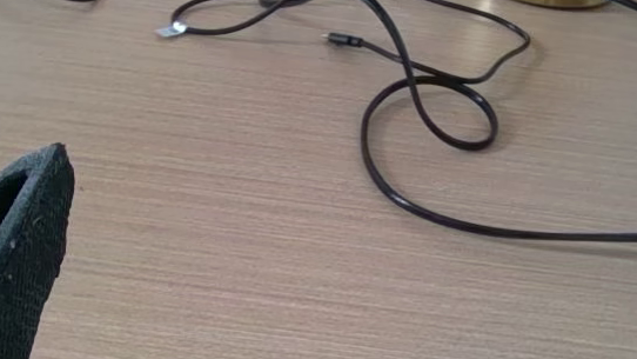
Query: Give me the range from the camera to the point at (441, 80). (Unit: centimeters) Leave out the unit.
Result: 42.8
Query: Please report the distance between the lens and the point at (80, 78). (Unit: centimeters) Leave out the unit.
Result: 40.1
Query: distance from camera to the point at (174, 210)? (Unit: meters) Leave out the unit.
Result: 0.326
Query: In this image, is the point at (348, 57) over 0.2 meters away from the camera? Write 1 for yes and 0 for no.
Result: 1
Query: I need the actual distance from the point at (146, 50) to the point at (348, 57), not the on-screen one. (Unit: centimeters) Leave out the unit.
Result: 11.7
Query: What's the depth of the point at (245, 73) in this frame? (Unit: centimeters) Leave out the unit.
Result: 42.3
